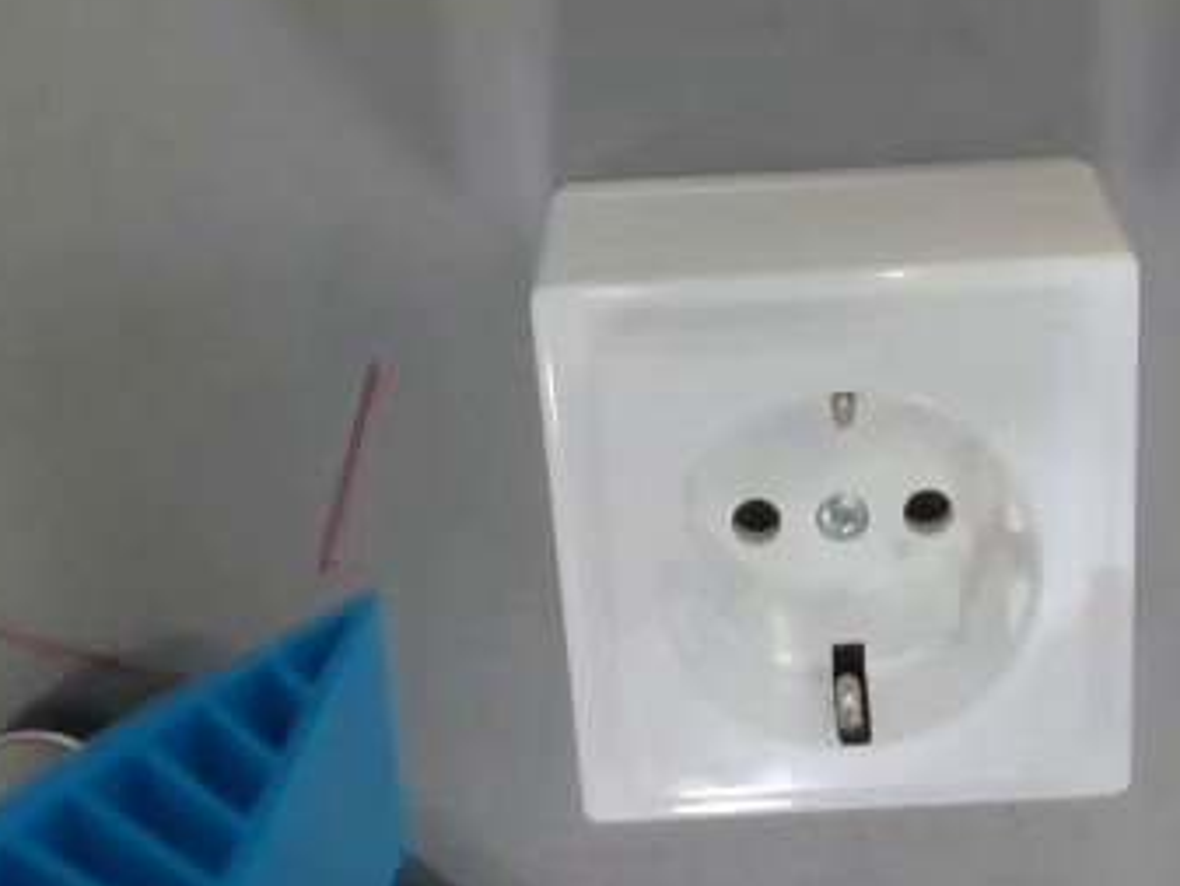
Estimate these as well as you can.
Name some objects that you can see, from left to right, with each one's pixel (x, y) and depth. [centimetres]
white power socket: [842, 467]; 23.0 cm
metal screw: [845, 516]; 23.4 cm

